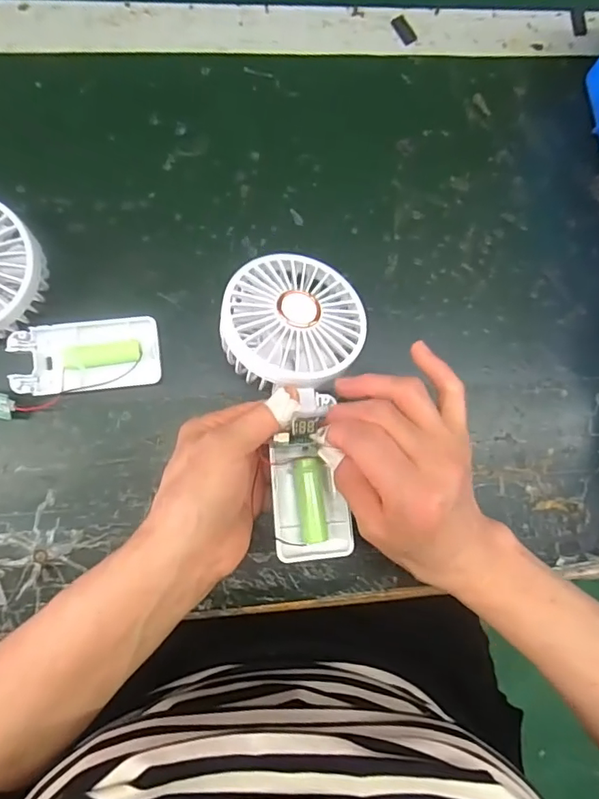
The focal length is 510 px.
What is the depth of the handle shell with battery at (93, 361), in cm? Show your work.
Edge pixels: (6, 376), (161, 361)
True size ≈ 10.2 cm
Apparent size = sqrt((161 - 6)^2 + (376 - 361)^2) = 156 px
Distance = focal length * true size / apparent size = 510 * 10.2 / 156 = 33.3 cm
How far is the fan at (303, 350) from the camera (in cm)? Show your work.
Edge pixels: (288, 253), (288, 564)
True size ≈ 18.1 cm
Apparent size = 564 - 253 = 311 px
Distance = focal length * true size / apparent size = 510 * 18.1 / 311 = 29.7 cm
